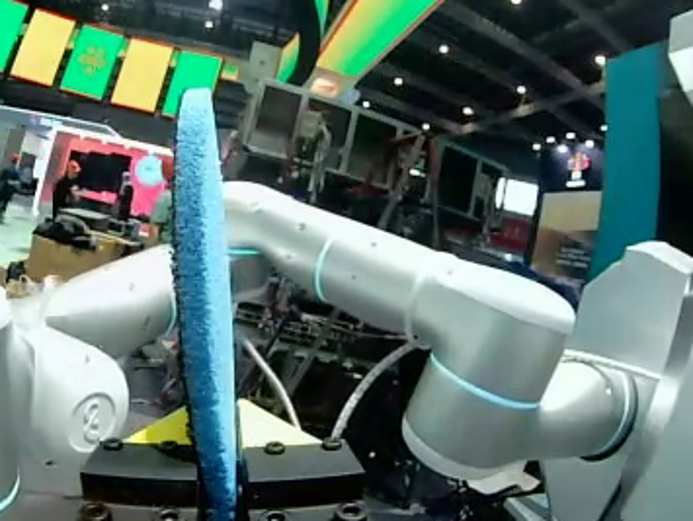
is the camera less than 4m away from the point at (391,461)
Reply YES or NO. YES
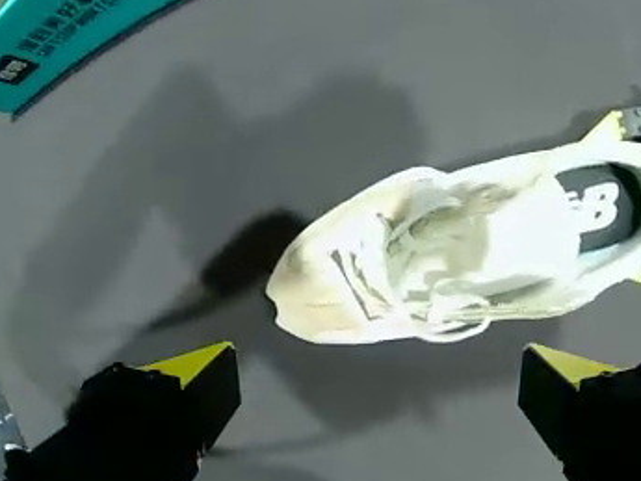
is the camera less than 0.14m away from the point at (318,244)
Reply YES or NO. NO
